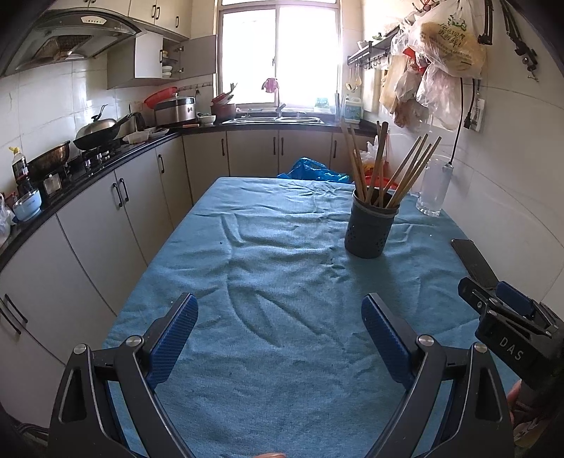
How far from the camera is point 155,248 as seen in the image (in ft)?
3.954

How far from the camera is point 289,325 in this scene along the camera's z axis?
9.89 inches

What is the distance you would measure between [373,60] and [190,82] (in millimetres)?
1611

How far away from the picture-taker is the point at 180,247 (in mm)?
363

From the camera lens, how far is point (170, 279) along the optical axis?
29.9cm

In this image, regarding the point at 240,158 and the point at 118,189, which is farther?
the point at 240,158

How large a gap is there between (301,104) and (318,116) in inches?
8.61

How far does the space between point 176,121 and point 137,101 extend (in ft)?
1.978

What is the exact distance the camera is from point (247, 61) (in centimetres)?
152.9

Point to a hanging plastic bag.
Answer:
(448, 39)

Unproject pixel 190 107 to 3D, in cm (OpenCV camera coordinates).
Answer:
(-68.0, -96.3, 133.3)

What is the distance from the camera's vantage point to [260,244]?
0.381 metres

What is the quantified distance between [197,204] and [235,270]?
0.815ft

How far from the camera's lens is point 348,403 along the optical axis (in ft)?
0.539

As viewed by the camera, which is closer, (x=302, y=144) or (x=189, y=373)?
(x=189, y=373)

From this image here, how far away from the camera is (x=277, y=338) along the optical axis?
235 millimetres

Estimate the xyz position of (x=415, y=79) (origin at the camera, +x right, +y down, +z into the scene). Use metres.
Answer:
(0.617, -0.704, 0.649)

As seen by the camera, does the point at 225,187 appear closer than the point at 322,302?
No
